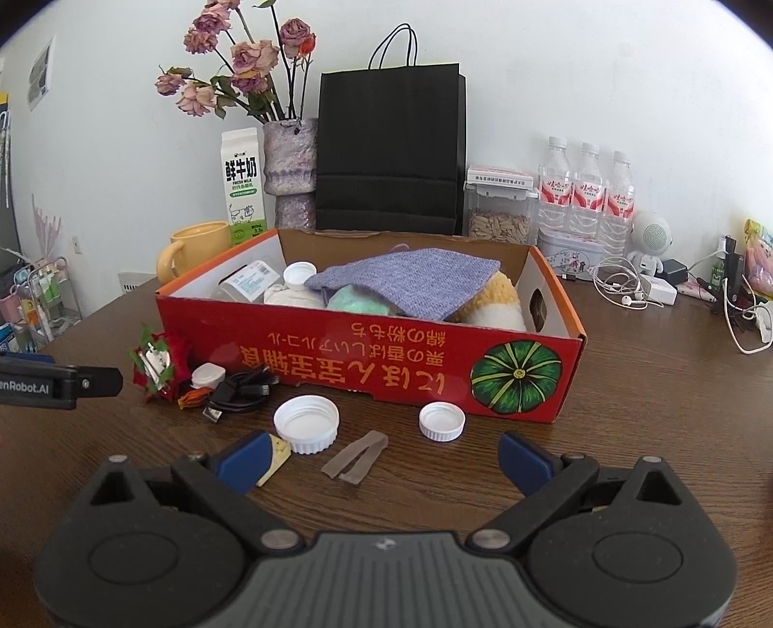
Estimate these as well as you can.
(1) Determine the physical width of the small white cap at (441, 421). Give it in metres. Number only.
Solution: 0.029
(2) Where along the depth axis is the small white cap at (441, 421), counting from the camera? Give it in metres. Number only.
Solution: 0.227
